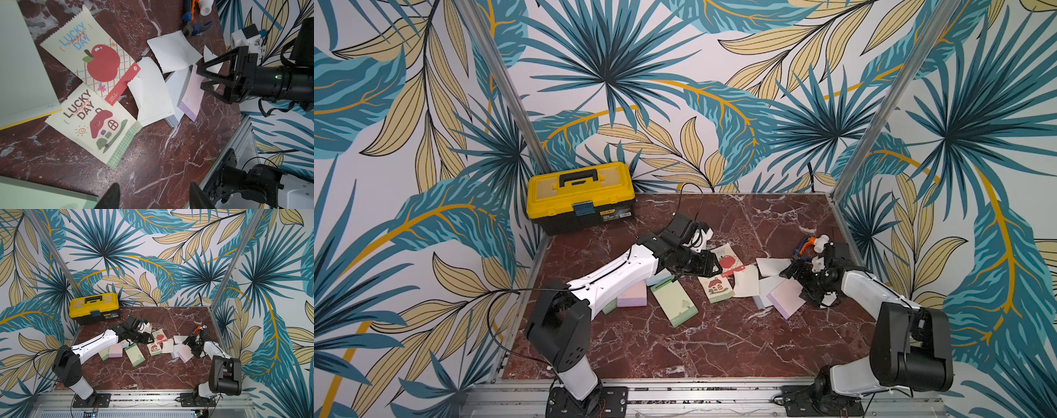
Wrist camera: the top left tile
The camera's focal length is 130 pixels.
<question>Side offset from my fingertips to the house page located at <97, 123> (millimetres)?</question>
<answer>left by 94 millimetres</answer>
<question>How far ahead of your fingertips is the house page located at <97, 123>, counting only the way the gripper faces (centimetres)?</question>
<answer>approximately 12.4 centimetres</answer>
